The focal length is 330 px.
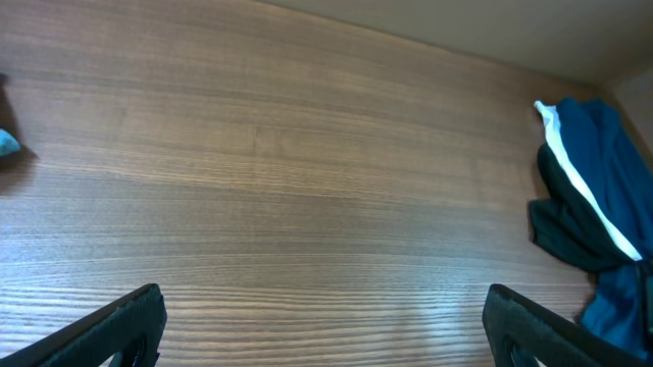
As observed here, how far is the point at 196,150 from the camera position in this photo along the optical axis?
1.364 ft

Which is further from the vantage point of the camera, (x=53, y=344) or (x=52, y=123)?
(x=52, y=123)

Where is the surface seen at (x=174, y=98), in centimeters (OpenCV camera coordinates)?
(-20.4, -11.5, 44.1)

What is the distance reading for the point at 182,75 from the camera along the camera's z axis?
461 millimetres

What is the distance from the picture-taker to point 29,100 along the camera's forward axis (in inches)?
14.84

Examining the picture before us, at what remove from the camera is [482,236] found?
504mm

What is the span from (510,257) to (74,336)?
556mm

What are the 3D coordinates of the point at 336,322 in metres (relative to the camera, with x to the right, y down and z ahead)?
(0.010, 0.157, 0.375)

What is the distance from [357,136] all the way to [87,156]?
0.351 meters

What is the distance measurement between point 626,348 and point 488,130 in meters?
0.392

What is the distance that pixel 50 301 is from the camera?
0.301m

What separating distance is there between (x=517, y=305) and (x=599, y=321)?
57.2cm

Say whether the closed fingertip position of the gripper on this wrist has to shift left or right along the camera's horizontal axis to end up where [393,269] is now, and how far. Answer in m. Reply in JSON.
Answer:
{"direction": "right", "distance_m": 0.086}

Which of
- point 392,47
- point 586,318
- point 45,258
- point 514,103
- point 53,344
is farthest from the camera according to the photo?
point 514,103

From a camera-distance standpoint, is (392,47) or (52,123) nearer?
(52,123)

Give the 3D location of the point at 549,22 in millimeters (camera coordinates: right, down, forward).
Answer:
(453, -329, 667)

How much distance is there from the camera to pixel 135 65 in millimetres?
444

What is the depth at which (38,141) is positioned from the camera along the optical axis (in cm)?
36.0

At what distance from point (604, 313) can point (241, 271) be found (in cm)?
54.0

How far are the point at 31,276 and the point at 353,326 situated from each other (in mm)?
323

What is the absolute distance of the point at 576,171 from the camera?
0.644m

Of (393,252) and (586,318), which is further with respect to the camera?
(586,318)

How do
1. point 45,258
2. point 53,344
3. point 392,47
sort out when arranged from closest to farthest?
point 53,344
point 45,258
point 392,47

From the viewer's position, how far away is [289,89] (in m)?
0.513

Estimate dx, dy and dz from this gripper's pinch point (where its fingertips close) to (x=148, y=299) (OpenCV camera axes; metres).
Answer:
(-0.046, -0.003, -0.008)

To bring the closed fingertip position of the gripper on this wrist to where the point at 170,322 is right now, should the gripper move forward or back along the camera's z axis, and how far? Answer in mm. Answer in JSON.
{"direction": "forward", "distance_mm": 228}

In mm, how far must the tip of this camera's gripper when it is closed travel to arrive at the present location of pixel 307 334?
295
